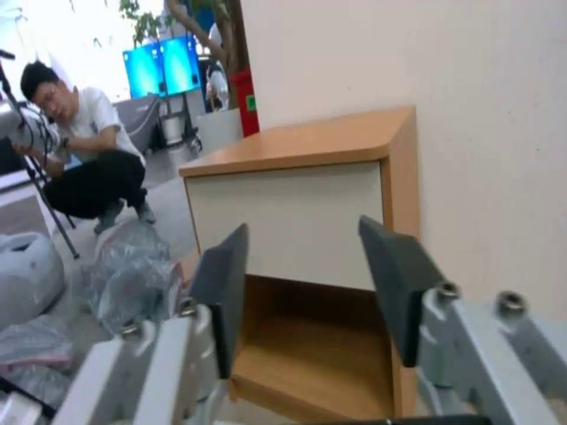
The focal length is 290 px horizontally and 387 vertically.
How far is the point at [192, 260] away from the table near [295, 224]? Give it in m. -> 0.899
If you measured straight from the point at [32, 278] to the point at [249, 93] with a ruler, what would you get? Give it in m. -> 1.003
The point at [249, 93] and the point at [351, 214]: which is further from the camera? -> point at [249, 93]
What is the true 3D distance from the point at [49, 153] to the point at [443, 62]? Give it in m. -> 1.771
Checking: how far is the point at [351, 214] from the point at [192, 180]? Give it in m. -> 0.311
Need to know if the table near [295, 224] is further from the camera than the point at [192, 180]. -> no
